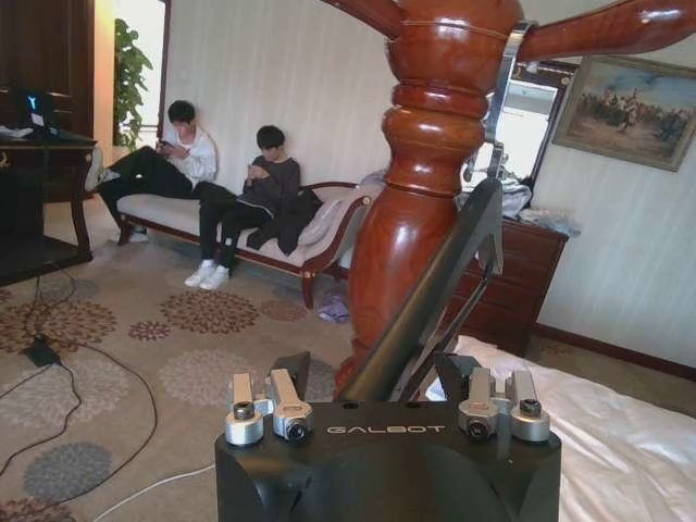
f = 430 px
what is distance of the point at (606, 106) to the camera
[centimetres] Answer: 283.5 centimetres
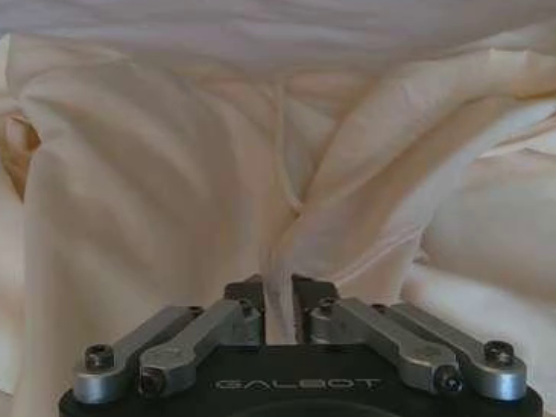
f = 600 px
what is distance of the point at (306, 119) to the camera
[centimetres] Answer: 40.6 centimetres
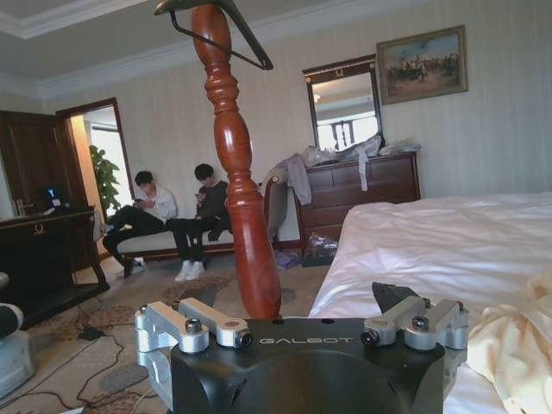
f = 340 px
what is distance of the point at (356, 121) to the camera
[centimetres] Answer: 355.2 centimetres
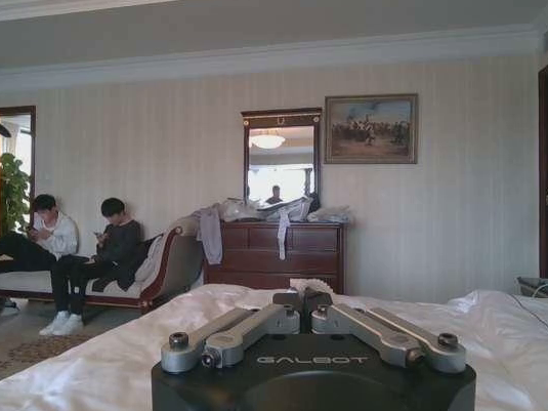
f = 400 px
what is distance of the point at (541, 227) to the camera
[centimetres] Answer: 318.3 centimetres
